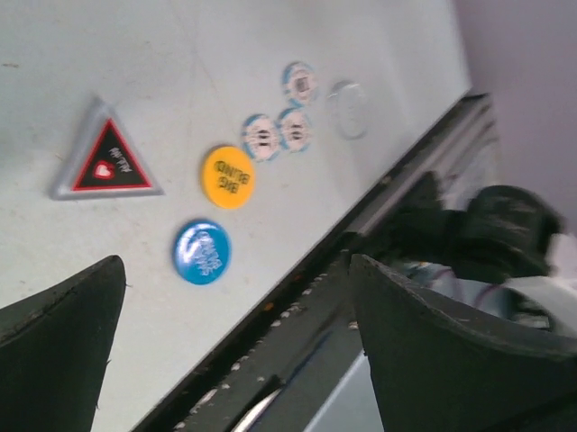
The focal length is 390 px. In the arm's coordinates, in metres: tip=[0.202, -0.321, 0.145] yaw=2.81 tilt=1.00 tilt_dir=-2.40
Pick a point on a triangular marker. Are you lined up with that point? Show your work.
Triangular marker: pixel (106, 173)
Going straight down, the gripper lands at: (114, 235)
Gap right in the image ~ -0.007 m
Gap up in the image ~ 0.042 m
Image right, in the arm's axes = (cos(yaw), sin(yaw)) = (cos(2.81), sin(2.81)) = (-0.946, 0.326)
Image up, in the arm's axes = (-sin(yaw), cos(yaw)) = (-0.326, -0.946)
Move = gap right * image right + gap up * image up = -0.007 * (-0.946, 0.326) + 0.042 * (-0.326, -0.946) = (-0.007, -0.042) m
New position = tip + move = (0.202, -0.321) + (-0.007, -0.042) = (0.195, -0.363) m
Distance to move = sqrt((-0.007)**2 + (-0.042)**2) = 0.043 m
Lined up (within 0.02 m)? 0.043 >= 0.02, so no
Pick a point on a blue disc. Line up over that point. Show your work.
Blue disc: pixel (202, 243)
Going straight down, the gripper lands at: (114, 235)
Gap right in the image ~ 0.068 m
Gap up in the image ~ -0.009 m
Image right, in the arm's axes = (cos(yaw), sin(yaw)) = (cos(2.81), sin(2.81)) = (-0.946, 0.326)
Image up, in the arm's axes = (-sin(yaw), cos(yaw)) = (-0.326, -0.946)
Move = gap right * image right + gap up * image up = 0.068 * (-0.946, 0.326) + (-0.009) * (-0.326, -0.946) = (-0.061, 0.031) m
New position = tip + move = (0.202, -0.321) + (-0.061, 0.031) = (0.141, -0.290) m
Distance to move = sqrt((-0.061)**2 + 0.031**2) = 0.068 m
Lined up before the move (within 0.02 m)? 0.068 >= 0.02, so no
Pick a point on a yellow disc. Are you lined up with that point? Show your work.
Yellow disc: pixel (228, 168)
Going straight down, the gripper lands at: (114, 235)
Gap right in the image ~ 0.091 m
Gap up in the image ~ 0.048 m
Image right, in the arm's axes = (cos(yaw), sin(yaw)) = (cos(2.81), sin(2.81)) = (-0.946, 0.326)
Image up, in the arm's axes = (-sin(yaw), cos(yaw)) = (-0.326, -0.946)
Move = gap right * image right + gap up * image up = 0.091 * (-0.946, 0.326) + 0.048 * (-0.326, -0.946) = (-0.102, -0.016) m
New position = tip + move = (0.202, -0.321) + (-0.102, -0.016) = (0.100, -0.337) m
Distance to move = sqrt((-0.102)**2 + (-0.016)**2) = 0.103 m
Lined up (within 0.02 m)? 0.103 >= 0.02, so no
